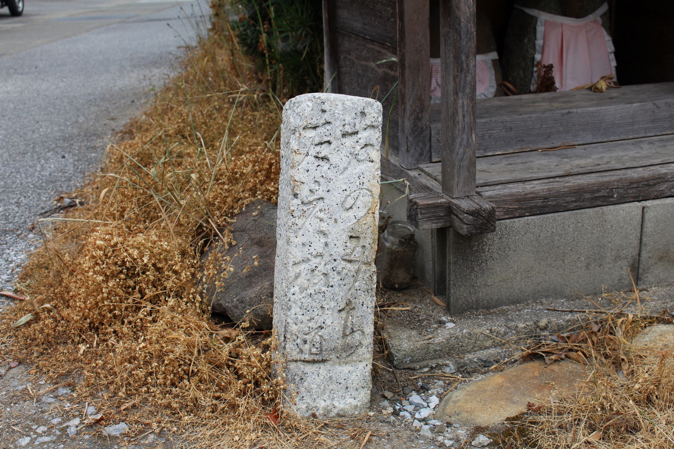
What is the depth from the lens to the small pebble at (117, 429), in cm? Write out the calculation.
Edges: (104, 432), (127, 425)
True size across the line of sight ≈ 9.5 cm
Apparent size = sqrt((127 - 104)^2 + (432 - 425)^2) = 24 px
Focal length ≈ 580 px
Depth = focal length * true size / apparent size = 580 * 9.5 / 24 = 229.6 cm
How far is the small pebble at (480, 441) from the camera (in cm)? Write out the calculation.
Edges: (472, 441), (491, 440)
True size across the line of sight ≈ 7.2 cm
Apparent size = sqrt((491 - 472)^2 + (441 - 440)^2) = 19 px
Depth = focal length * true size / apparent size = 580 * 7.2 / 19 = 219.8 cm
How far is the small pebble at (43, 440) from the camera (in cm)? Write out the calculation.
Edges: (34, 442), (56, 437)
True size across the line of sight ≈ 8.5 cm
Apparent size = sqrt((56 - 34)^2 + (442 - 437)^2) = 23 px
Depth = focal length * true size / apparent size = 580 * 8.5 / 23 = 214.3 cm
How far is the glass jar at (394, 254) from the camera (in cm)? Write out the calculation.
Edges: (401, 220), (391, 288)
True size across the line of sight ≈ 34.4 cm
Apparent size = sqrt((401 - 391)^2 + (288 - 220)^2) = 69 px
Depth = focal length * true size / apparent size = 580 * 34.4 / 69 = 289.2 cm
